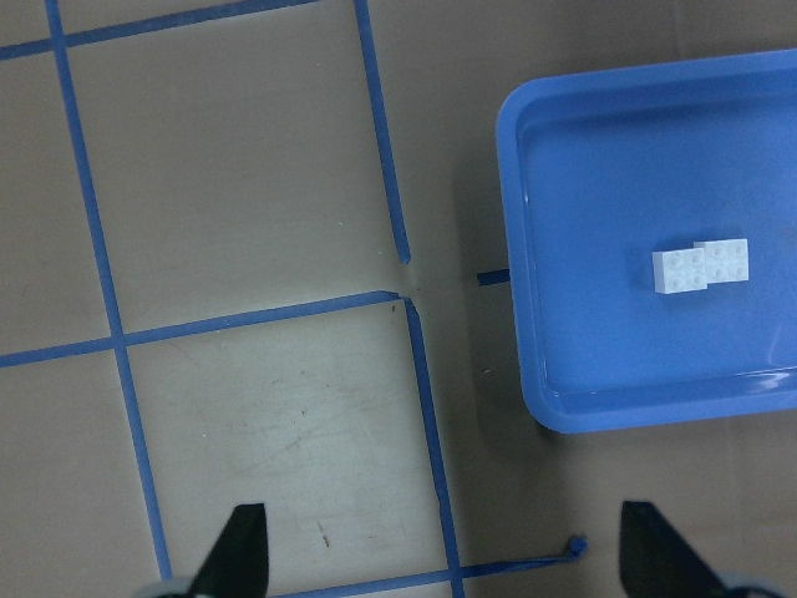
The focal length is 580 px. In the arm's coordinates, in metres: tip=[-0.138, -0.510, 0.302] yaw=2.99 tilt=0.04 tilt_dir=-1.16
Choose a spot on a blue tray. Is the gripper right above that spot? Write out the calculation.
Blue tray: at (629, 162)
Going straight down, the gripper lands at: (424, 342)
Gap right in the picture ≈ 0.164 m
Gap up in the picture ≈ 0.141 m
Picture right, in the arm's axes = (cos(yaw), sin(yaw)) = (cos(2.99), sin(2.99)) = (-0.989, 0.151)
Picture up, in the arm's axes = (-sin(yaw), cos(yaw)) = (-0.151, -0.989)
Move = gap right * picture right + gap up * picture up = 0.164 * (-0.989, 0.151) + 0.141 * (-0.151, -0.989) = (-0.183, -0.115) m
Target = tip + move = (-0.138, -0.510) + (-0.183, -0.115) = (-0.321, -0.625) m
Distance to move = sqrt((-0.183)^2 + (-0.115)^2) = 0.216 m
Lined up (within 0.02 m)? 0.216 >= 0.02, so no
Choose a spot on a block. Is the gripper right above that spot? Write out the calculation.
Block: at (679, 270)
Going straight down, the gripper lands at: (424, 342)
Gap right in the picture ≈ 0.195 m
Gap up in the picture ≈ 0.056 m
Picture right, in the arm's axes = (cos(yaw), sin(yaw)) = (cos(2.99), sin(2.99)) = (-0.989, 0.151)
Picture up, in the arm's axes = (-sin(yaw), cos(yaw)) = (-0.151, -0.989)
Move = gap right * picture right + gap up * picture up = 0.195 * (-0.989, 0.151) + 0.056 * (-0.151, -0.989) = (-0.201, -0.026) m
Target = tip + move = (-0.138, -0.510) + (-0.201, -0.026) = (-0.339, -0.536) m
Distance to move = sqrt((-0.201)^2 + (-0.026)^2) = 0.203 m
Lined up (within 0.02 m)? 0.203 >= 0.02, so no
